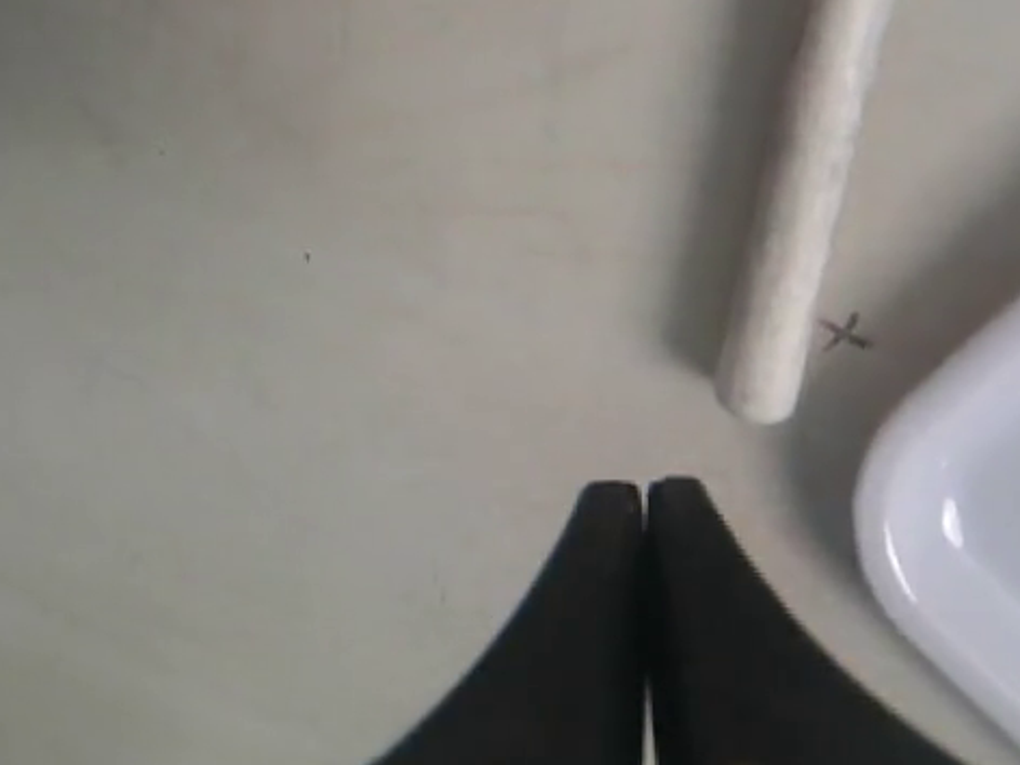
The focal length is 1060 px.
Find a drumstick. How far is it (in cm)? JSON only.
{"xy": [763, 361], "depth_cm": 18.6}
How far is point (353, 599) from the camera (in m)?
0.233
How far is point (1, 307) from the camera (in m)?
0.238
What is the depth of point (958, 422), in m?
0.180
